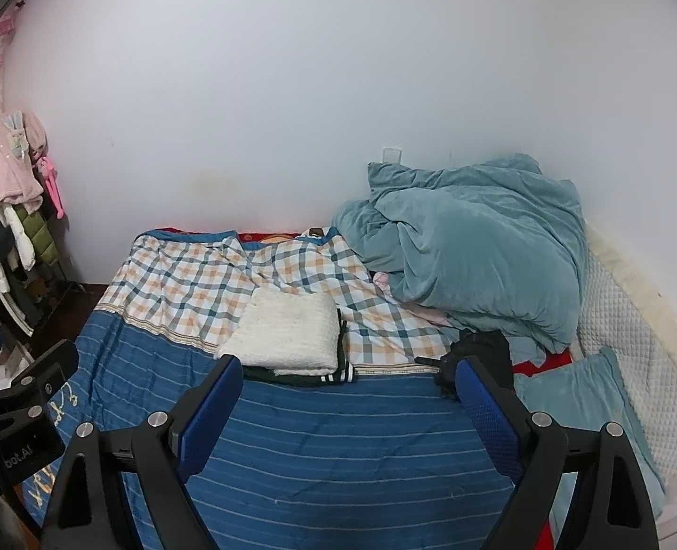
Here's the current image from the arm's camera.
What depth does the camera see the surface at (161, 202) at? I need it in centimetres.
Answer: About 134.8 centimetres
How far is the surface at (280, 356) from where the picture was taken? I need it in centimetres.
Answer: About 74.6 centimetres
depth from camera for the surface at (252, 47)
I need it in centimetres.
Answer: About 90.7 centimetres
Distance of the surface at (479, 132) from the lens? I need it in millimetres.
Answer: About 1126 millimetres
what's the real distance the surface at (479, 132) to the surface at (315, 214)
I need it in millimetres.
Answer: About 897 millimetres
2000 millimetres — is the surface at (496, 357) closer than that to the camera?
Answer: Yes
